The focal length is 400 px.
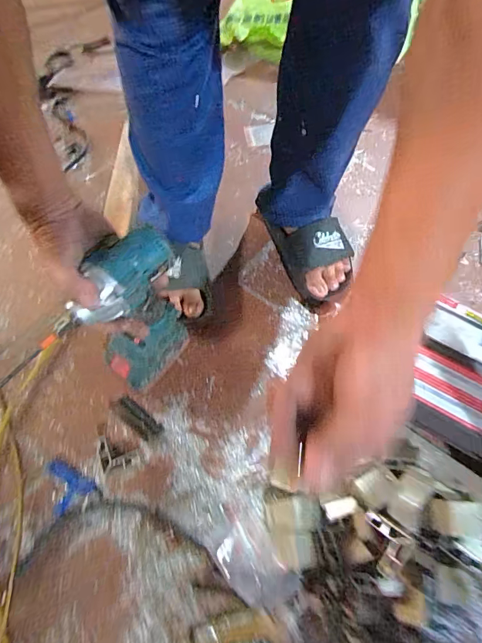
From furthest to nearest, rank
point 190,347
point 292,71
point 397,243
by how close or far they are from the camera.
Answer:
point 190,347, point 292,71, point 397,243

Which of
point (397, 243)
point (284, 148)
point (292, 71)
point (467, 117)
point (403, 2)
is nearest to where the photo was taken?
point (467, 117)

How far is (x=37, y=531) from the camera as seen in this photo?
0.505 meters

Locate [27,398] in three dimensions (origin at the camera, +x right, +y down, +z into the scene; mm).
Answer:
(-318, 115, 590)

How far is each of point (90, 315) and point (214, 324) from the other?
0.927ft

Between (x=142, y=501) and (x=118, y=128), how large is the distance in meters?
0.949

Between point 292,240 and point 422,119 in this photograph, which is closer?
point 422,119

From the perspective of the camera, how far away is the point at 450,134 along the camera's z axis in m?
0.218

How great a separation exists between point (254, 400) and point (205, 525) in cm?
17.9

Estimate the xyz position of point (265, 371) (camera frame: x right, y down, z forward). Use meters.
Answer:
(0.038, 0.077, 0.616)

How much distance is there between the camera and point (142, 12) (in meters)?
0.414

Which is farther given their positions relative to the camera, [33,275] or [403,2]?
[33,275]

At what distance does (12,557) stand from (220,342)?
1.271 ft

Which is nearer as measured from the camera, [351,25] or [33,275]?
[351,25]

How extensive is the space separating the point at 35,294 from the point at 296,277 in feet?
1.495

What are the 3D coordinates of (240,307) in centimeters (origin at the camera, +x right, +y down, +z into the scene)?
(-0.1, -2.3, 67.4)

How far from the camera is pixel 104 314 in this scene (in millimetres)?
396

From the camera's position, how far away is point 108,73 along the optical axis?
3.454 feet

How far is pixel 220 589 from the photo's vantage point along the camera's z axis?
0.476m

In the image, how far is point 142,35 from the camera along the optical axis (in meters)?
0.426

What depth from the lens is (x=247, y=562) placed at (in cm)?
48.3

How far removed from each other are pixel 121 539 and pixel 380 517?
1.044 feet

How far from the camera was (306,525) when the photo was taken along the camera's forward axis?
1.595ft
